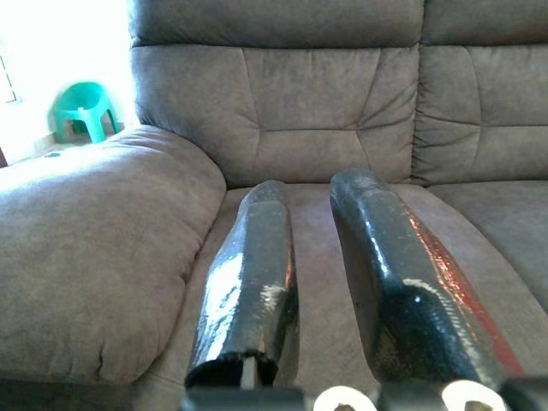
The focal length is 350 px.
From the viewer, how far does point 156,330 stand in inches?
13.87

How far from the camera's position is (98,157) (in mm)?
550

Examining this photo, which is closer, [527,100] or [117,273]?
[117,273]

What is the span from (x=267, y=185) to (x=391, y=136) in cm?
77.4

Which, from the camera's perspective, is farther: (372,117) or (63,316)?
(372,117)

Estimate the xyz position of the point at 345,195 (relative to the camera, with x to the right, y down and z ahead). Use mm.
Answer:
(17, 0, 81)

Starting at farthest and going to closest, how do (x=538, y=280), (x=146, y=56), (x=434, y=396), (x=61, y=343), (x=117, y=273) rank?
(x=146, y=56) → (x=538, y=280) → (x=117, y=273) → (x=61, y=343) → (x=434, y=396)

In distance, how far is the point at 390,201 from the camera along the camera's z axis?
0.238 feet

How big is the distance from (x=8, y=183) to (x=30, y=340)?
24.2cm

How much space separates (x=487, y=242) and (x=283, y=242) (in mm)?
607

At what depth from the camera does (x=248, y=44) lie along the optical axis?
30.20 inches

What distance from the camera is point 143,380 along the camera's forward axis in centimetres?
36.5

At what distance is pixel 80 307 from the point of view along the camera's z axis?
1.014 ft

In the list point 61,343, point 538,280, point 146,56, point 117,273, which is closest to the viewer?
point 61,343

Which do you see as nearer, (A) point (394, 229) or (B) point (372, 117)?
(A) point (394, 229)

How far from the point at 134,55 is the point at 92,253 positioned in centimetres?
59.9

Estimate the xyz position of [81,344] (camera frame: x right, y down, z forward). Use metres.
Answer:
(-0.170, 0.132, 0.301)

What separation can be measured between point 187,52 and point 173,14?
3.22 inches

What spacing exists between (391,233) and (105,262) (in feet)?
1.152

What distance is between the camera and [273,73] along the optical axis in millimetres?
762

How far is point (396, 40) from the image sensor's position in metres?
0.785

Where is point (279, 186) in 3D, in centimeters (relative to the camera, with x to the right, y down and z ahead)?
(0.1, -0.3, 8.7)

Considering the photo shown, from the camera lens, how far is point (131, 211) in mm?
434
